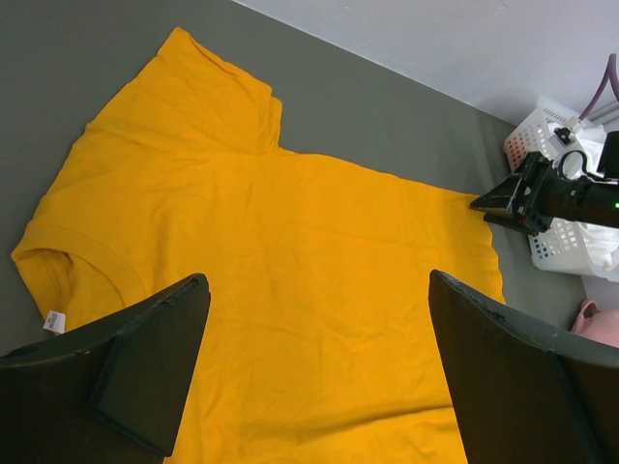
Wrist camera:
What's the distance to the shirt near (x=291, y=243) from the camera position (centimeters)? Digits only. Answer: 43
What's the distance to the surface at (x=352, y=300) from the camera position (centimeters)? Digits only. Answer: 45
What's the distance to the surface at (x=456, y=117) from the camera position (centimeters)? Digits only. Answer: 72
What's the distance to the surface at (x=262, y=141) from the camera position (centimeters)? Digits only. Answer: 46
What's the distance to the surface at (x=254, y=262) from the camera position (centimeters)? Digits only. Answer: 40
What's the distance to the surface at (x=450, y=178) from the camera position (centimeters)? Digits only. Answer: 64
